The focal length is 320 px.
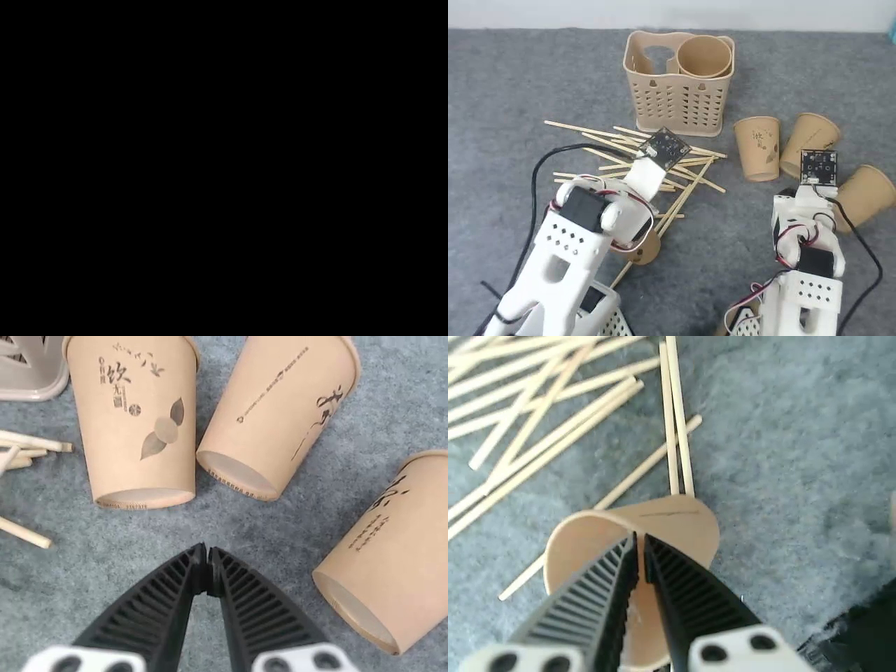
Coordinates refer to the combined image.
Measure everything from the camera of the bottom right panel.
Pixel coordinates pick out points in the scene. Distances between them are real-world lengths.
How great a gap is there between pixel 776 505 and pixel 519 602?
0.196 m

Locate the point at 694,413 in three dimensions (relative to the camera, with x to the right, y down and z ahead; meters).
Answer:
(0.017, -0.053, 0.194)

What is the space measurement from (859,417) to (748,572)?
12.0 centimetres

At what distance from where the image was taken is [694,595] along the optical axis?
9.6 centimetres

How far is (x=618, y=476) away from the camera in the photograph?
20.6 centimetres

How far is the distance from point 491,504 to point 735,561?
17.2 cm

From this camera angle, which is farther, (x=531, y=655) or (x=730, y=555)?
(x=730, y=555)

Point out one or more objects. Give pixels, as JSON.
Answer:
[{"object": "pinched cup", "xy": [682, 524]}]

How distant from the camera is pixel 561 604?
0.093 metres

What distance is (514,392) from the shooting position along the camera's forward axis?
0.197 meters

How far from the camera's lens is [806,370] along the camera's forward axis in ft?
0.604

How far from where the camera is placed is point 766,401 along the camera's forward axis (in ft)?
0.622

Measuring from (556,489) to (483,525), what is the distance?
6.0cm

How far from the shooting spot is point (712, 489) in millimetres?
207

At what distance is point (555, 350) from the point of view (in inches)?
7.45

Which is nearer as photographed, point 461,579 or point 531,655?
point 531,655

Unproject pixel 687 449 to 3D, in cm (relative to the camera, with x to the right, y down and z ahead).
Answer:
(1.3, -3.2, 20.0)
